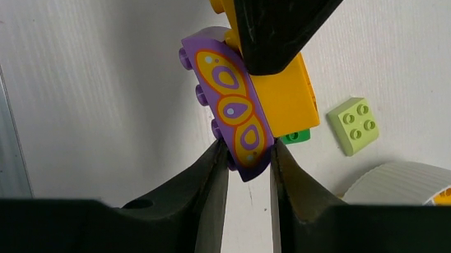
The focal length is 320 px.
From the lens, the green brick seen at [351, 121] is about 28.2 centimeters away.
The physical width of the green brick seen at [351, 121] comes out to 3.7 centimeters.
